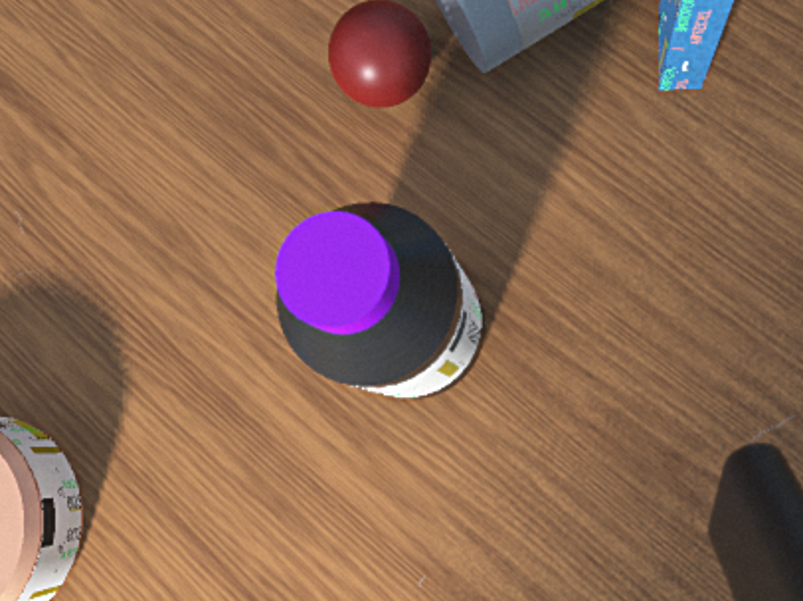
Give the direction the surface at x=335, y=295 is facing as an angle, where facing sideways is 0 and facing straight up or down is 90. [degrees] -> 90
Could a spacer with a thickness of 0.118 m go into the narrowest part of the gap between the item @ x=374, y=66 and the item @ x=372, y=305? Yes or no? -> No
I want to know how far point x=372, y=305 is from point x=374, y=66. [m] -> 0.130
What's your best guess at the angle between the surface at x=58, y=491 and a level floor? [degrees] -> 90
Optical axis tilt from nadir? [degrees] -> 15
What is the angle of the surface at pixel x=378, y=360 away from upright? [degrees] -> 32
